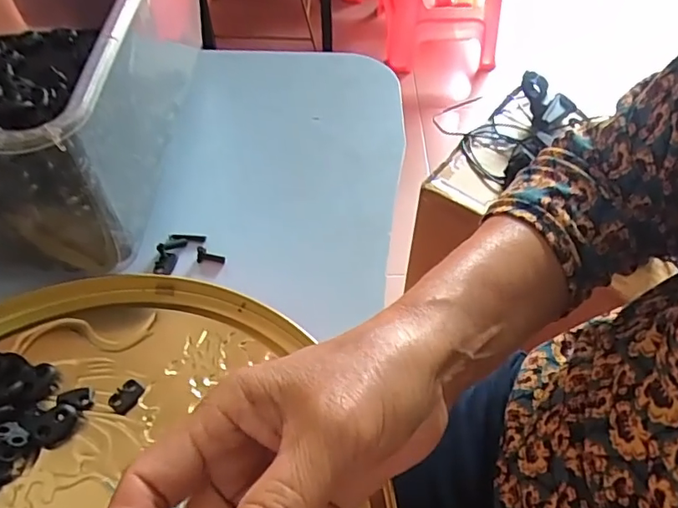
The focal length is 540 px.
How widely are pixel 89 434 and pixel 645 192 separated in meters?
0.332

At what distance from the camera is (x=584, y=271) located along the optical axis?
304 mm

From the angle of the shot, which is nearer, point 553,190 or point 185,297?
point 553,190

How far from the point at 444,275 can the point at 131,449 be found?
0.607 feet

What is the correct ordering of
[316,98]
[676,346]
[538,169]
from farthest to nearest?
1. [316,98]
2. [538,169]
3. [676,346]

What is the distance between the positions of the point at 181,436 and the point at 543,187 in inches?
9.30

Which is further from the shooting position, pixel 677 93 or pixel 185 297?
pixel 185 297

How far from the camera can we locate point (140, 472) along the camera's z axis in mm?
189

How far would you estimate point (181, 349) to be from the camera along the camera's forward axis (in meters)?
0.323

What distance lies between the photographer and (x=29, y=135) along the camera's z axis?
22.6 centimetres

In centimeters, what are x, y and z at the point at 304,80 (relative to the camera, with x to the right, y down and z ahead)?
(-2.9, -15.3, 47.6)

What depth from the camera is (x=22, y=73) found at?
1.411 ft

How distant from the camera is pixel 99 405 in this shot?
0.992 feet

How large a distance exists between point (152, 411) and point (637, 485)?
0.828 ft

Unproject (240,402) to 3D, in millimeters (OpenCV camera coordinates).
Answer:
(-36, 54, 198)

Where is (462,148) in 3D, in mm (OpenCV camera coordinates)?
(185, -157, 791)

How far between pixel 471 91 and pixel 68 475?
68.15 inches

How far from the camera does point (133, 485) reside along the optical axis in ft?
0.613

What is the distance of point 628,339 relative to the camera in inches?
12.23

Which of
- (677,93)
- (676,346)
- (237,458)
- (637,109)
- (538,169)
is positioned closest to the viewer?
(237,458)

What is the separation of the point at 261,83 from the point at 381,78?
0.107 metres

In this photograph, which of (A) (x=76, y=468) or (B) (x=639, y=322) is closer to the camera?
(A) (x=76, y=468)

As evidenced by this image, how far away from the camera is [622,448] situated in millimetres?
270
